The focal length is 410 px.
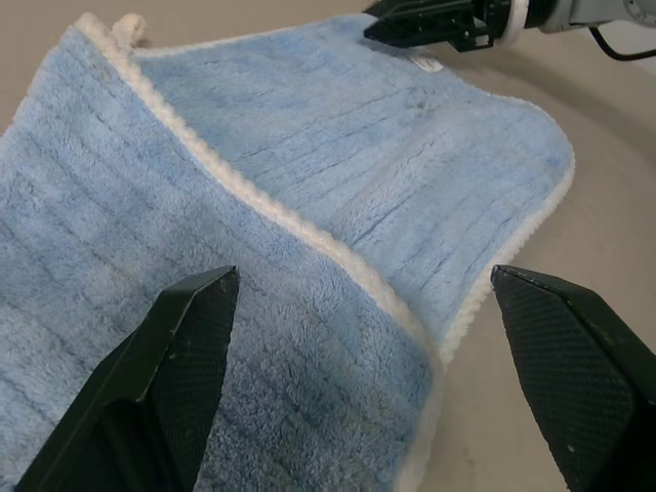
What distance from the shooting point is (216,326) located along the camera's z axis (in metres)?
0.086

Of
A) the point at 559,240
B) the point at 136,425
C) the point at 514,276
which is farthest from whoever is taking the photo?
the point at 559,240

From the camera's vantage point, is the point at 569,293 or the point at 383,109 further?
the point at 383,109

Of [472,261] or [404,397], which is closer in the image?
[404,397]

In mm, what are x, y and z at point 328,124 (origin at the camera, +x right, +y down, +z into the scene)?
(0, -66, 216)

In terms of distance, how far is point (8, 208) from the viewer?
121 millimetres

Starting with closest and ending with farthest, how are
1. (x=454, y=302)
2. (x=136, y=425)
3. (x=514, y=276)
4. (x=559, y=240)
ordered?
(x=136, y=425)
(x=514, y=276)
(x=454, y=302)
(x=559, y=240)

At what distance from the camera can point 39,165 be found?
0.132 meters

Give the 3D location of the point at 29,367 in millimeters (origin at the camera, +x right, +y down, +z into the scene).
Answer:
(-72, 29, 95)

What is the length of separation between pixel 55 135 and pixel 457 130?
0.640 ft

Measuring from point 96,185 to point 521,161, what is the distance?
0.726 ft

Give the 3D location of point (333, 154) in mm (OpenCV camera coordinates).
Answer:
(3, -46, 202)

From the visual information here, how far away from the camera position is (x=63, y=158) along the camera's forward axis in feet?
0.446

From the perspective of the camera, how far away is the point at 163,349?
0.063 meters

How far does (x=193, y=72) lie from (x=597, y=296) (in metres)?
0.204

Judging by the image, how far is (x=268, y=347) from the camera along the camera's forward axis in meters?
0.117

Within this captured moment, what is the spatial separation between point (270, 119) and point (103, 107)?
0.077 meters

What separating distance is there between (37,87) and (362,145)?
14.2 cm

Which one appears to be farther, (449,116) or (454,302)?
(449,116)

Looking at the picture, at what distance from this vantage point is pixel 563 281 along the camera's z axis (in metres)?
0.083

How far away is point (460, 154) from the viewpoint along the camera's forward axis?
0.220 meters

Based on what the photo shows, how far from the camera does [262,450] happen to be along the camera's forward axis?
0.334 feet

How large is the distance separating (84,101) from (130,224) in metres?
0.057
